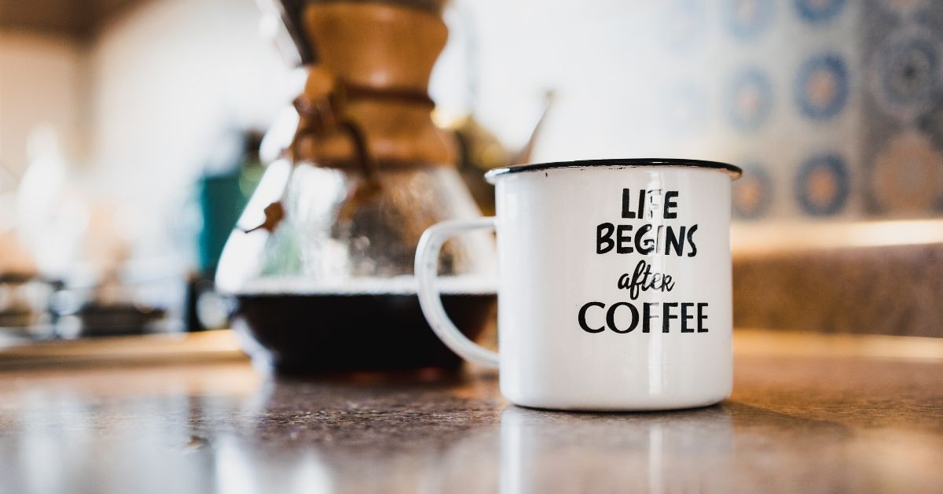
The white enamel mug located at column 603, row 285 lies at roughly 0.424 metres from the camera.
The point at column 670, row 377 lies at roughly 0.423 metres from the camera.
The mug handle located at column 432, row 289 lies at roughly 0.479 metres from the camera.
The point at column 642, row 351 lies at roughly 0.421 metres from the camera.
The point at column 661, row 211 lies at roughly 0.427 metres from the camera.
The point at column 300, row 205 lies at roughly 0.578 metres from the camera.
